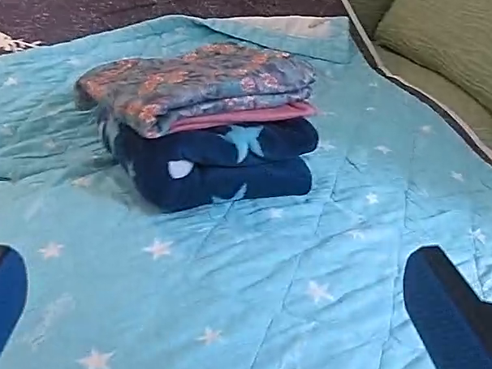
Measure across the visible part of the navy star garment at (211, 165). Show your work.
Physical span: about 20.5 cm
Opposite edges: (123, 168), (306, 163)
Span in the image = sqrt((306 - 123)^2 + (168 - 163)^2) = 183 px
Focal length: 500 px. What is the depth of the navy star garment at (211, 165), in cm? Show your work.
Depth = focal length * physical span / span in the image = 500 * 20.5 / 183 = 56.0 cm
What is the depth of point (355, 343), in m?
0.354
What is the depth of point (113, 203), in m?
0.534
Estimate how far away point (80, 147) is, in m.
0.789
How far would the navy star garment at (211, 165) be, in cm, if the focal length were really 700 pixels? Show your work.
Depth = focal length * physical span / span in the image = 700 * 20.5 / 183 = 78.4 cm
